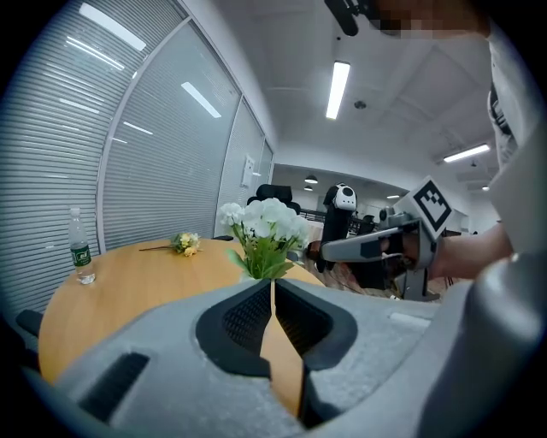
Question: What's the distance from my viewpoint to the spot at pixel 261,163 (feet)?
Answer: Roughly 8.3 ft.

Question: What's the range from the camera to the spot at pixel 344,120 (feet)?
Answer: Roughly 8.8 ft.

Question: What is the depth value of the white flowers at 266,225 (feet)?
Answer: Looks like 0.5 ft.

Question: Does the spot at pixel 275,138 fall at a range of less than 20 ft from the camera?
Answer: Yes

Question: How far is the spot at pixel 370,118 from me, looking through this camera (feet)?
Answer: Approximately 7.6 ft.

